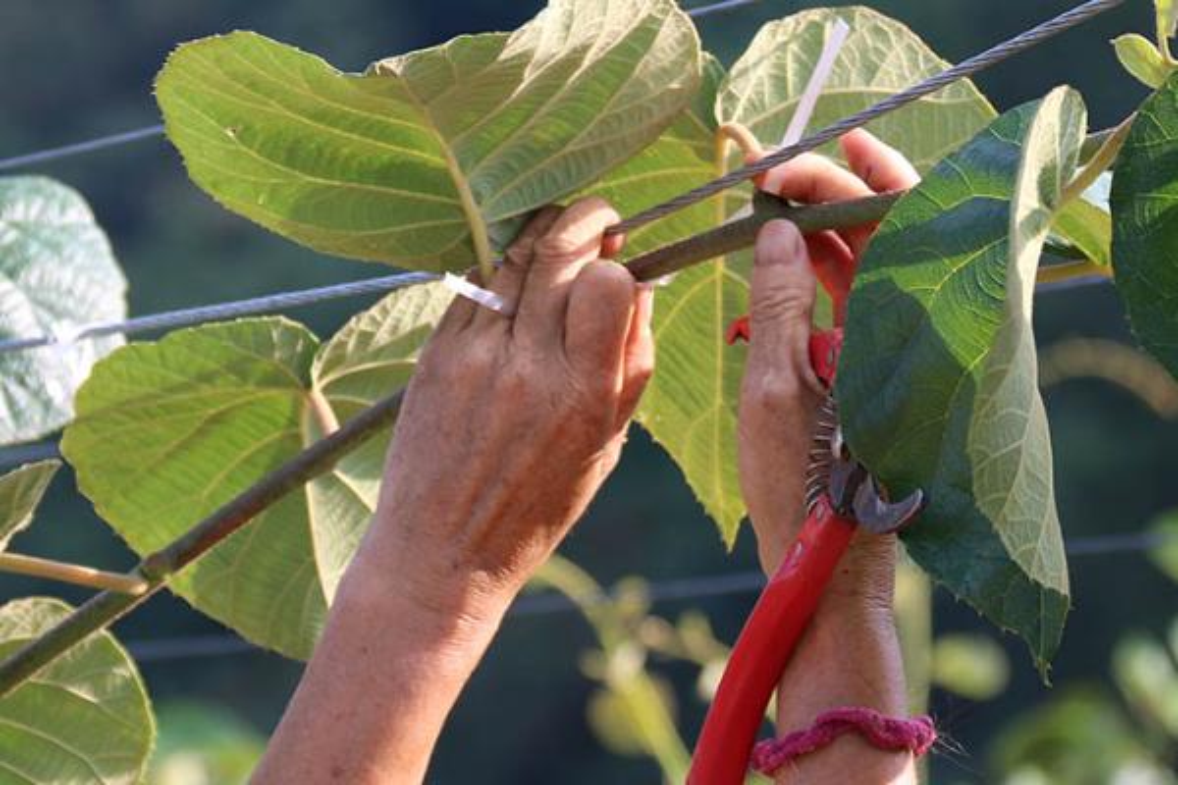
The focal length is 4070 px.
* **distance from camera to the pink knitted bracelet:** 1.53 m
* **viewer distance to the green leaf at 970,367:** 1.37 m
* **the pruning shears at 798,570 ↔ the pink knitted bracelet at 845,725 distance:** 0.06 m
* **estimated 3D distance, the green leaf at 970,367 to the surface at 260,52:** 0.40 m
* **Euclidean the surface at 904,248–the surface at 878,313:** 0.03 m
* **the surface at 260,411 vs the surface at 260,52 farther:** The surface at 260,411
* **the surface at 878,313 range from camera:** 1.36 m
